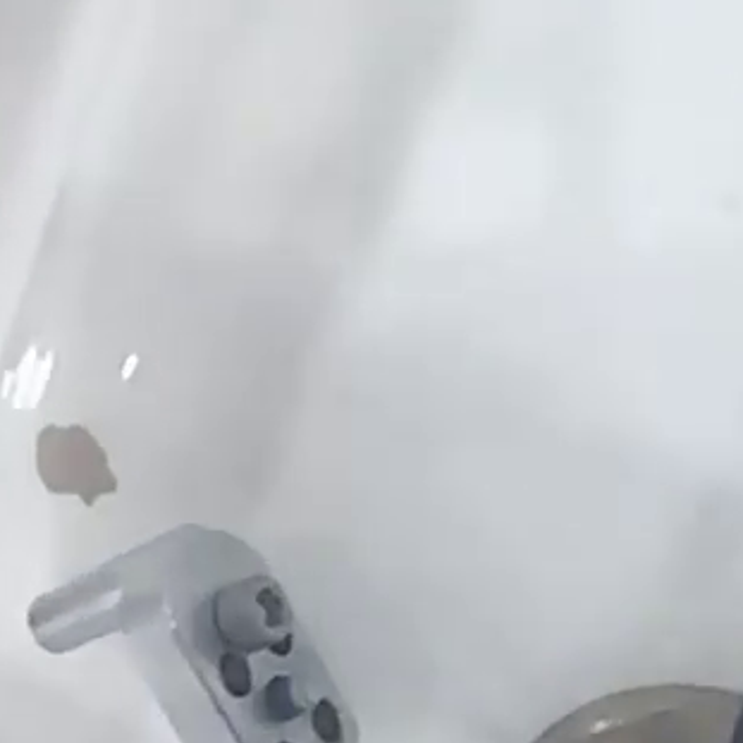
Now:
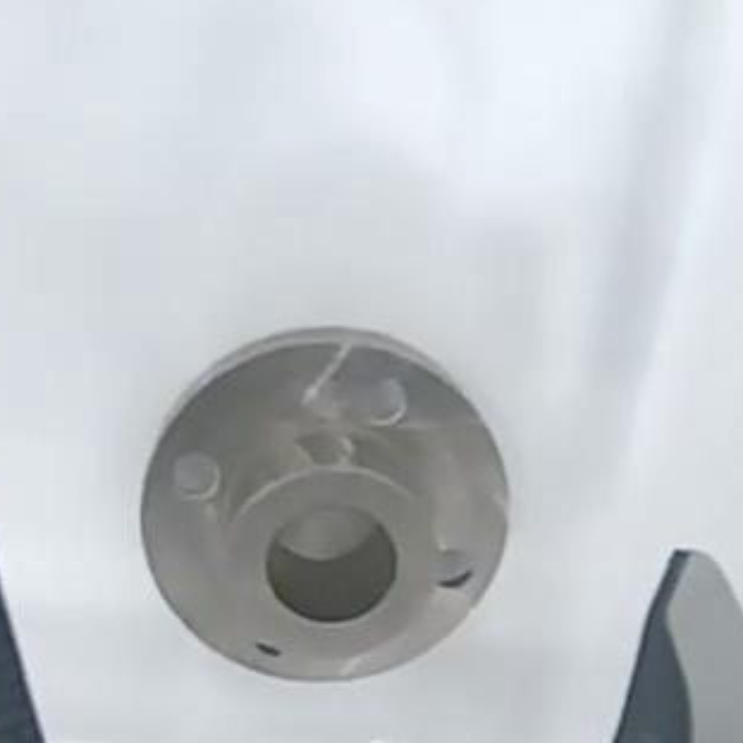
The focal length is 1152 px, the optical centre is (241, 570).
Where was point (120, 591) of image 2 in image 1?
out of view
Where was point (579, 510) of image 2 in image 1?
out of view
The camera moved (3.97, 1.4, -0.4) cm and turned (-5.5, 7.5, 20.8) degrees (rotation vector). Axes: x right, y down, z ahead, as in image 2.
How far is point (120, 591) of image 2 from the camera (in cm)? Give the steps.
Same point in image 1: out of view, so can't triangulate
Estimated depth ~ 18.0 cm
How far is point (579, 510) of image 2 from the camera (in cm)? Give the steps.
Same point in image 1: out of view, so can't triangulate
Estimated depth ~ 17.7 cm
